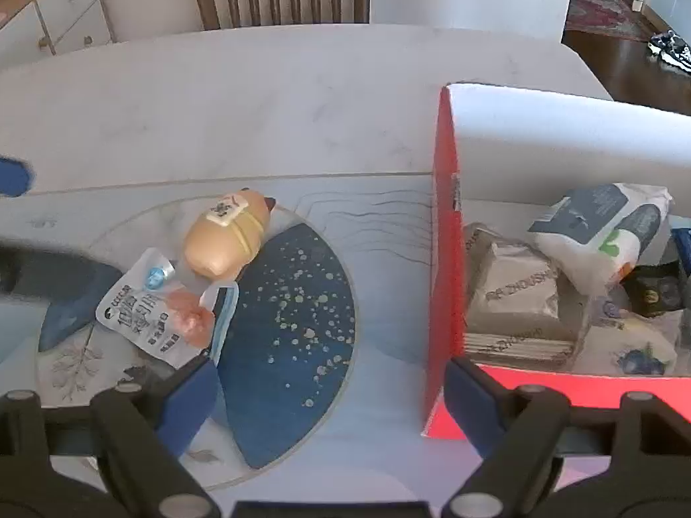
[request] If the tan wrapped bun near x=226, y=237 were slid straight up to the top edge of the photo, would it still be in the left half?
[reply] yes
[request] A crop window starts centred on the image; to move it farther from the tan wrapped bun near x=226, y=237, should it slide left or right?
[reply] right
